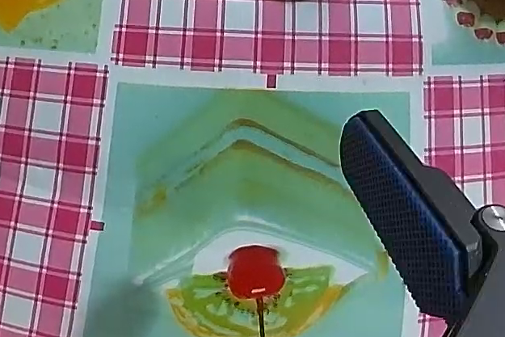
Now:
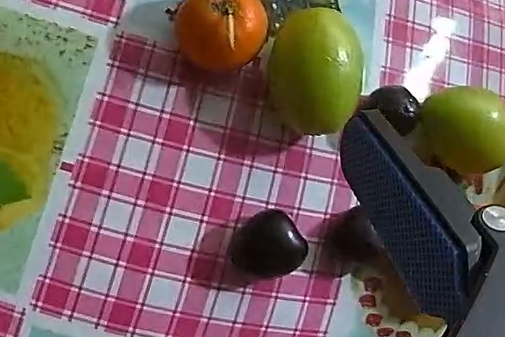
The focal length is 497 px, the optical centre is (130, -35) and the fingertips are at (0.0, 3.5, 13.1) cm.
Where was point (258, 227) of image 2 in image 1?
out of view
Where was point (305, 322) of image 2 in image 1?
[395, 27]
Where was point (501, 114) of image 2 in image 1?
out of view
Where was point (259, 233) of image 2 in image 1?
out of view
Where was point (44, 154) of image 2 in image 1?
out of view
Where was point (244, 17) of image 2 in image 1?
out of view
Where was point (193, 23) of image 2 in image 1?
out of view
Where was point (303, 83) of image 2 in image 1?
out of view
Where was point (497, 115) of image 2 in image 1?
out of view
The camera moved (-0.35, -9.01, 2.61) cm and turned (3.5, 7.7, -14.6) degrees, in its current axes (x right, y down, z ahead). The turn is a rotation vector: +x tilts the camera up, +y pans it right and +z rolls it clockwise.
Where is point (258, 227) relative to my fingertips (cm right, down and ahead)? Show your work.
Same point in image 1: out of view, so can't triangulate
Estimated depth ≈ 16.0 cm
Right of the camera ≈ 4.7 cm
Down from the camera ≈ 9.6 cm
From the fingertips = (right, down, depth) - fingertips = (4.7, 9.6, 16.0) - (0.0, 3.5, 13.1) = (4.7, 6.1, 2.9) cm
Between the fingers? no
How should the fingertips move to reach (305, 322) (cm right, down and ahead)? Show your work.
Same point in image 1: (395, 27)
Lens distortion: too large to triangulate
Estimated depth ≈ 15.6 cm
Right of the camera ≈ 7.2 cm
Down from the camera ≈ 14.7 cm
From the fingertips = (right, down, depth) - fingertips = (7.2, 14.7, 15.6) - (0.0, 3.5, 13.1) = (7.2, 11.2, 2.5) cm
Between the fingers? no
